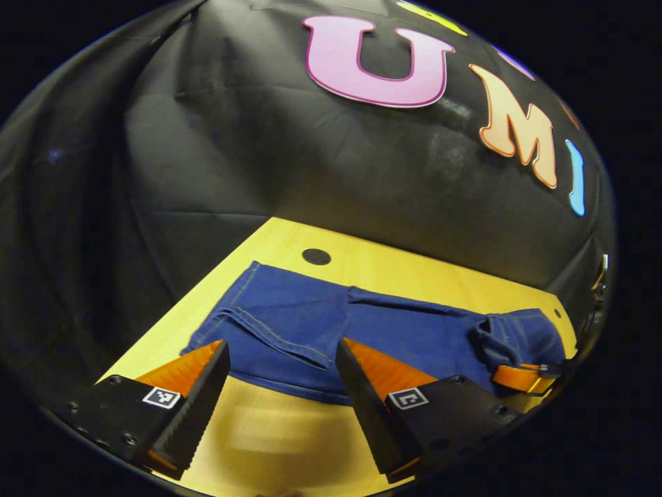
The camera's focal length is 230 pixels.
How far apart are the point at (318, 302) and the black cloth wall at pixel (274, 152) in real space, point to point?
(1) 709 millimetres
(2) 357 millimetres
(2)
How much more depth does the table at pixel (398, 273) have than the jeans at pixel (357, 331)?
(1) 357 millimetres
(2) 184 millimetres
(3) 95 millimetres
(4) 49 millimetres
(2)
Is the point at (334, 398) further back in the scene than the black cloth wall at pixel (274, 152)?
(1) Yes
(2) No
(2)
Does the point at (129, 334) lie farther from the camera than the point at (318, 302)?
(1) Yes
(2) No
(1)
What's the depth of the point at (179, 275) in this frame?
(1) 529 millimetres
(2) 1104 millimetres
(1)
I'd like to know the distance between the point at (129, 334) and the point at (328, 134).
(1) 858 millimetres
(2) 1262 millimetres
(1)
Tell me how far into the scene the point at (352, 91) sits, measured from the camera.
(1) 326 millimetres
(2) 595 millimetres
(1)
What's the depth to the point at (328, 134)?
(1) 670 millimetres
(2) 389 millimetres
(3) 226 millimetres
(2)
